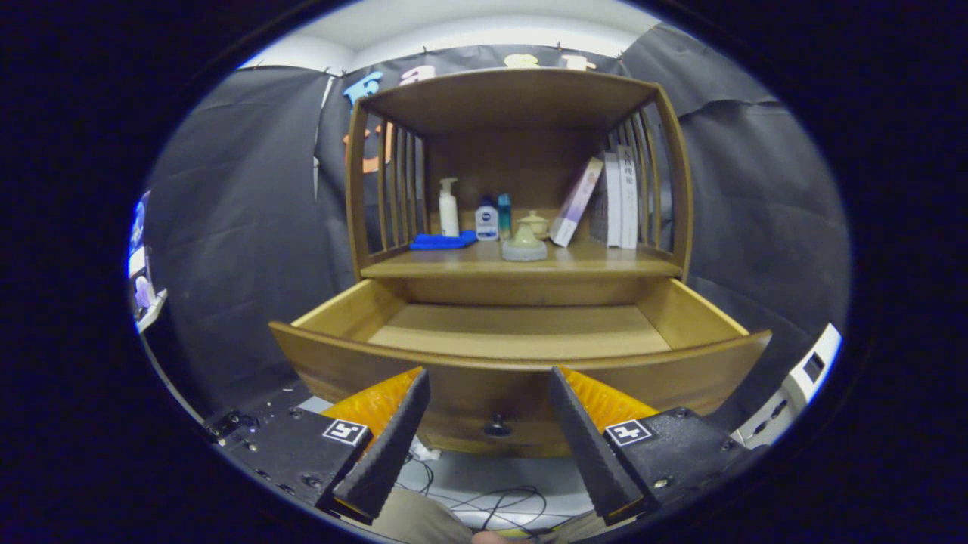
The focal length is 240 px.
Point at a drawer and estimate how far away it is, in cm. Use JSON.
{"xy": [640, 333], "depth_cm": 34.1}
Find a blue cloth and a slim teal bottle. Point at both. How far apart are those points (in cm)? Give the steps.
Blue cloth: at (428, 240), depth ≈ 56.1 cm
Slim teal bottle: at (502, 197), depth ≈ 60.5 cm
Offset in the image plane ≈ 22.5 cm
Depth offset = 60.5 - 56.1 = 4.4 cm
Straight-line distance = sqrt(offset in the image plane^2 + depth offset^2) = sqrt(22.5^2 + 4.4^2) = 22.9 cm
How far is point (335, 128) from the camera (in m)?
0.843
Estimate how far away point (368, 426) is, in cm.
7.1
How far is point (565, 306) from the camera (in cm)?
46.4
